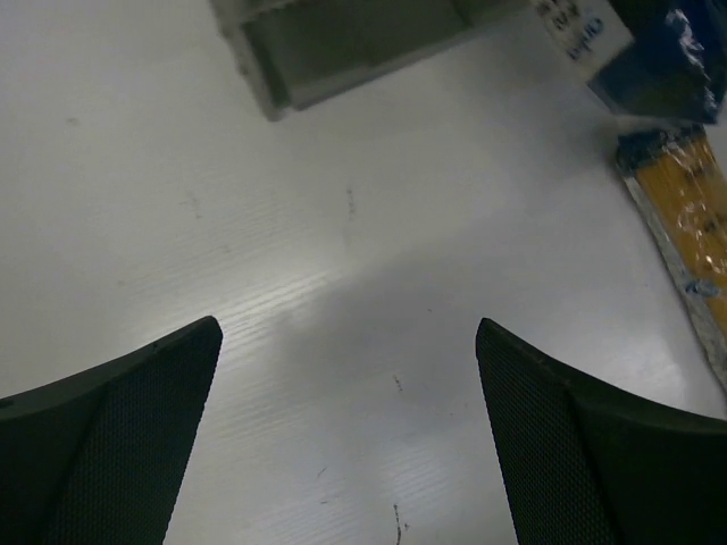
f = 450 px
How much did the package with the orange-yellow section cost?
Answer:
The photo doesn't show its price, so I can't tell.
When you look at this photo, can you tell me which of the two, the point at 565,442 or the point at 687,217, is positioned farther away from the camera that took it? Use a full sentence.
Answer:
Between the point at 565,442 and the point at 687,217, the more distant from the lens is the point at 687,217.
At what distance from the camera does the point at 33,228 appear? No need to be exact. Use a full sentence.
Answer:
The depth at the point at 33,228 is 0.30m.
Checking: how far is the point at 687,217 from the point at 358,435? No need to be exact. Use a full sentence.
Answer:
Measured point to point, the point at 687,217 and the point at 358,435 are 0.27m apart.
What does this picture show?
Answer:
It shows a pale, scuffed surface seen between two dark gripper fingers, with part of a grey container at the top and some packaged items at the right.
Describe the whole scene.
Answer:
Two dark, ridged gripper fingers reach in from the bottom corners over a whitish surface with small dark marks and a soft patch of reflected light. Part of a grey, open container is at the top edge. On the right are a blue and white item and a shiny package with orange-yellow and dark blue parts, both cut off by the edge of the picture.
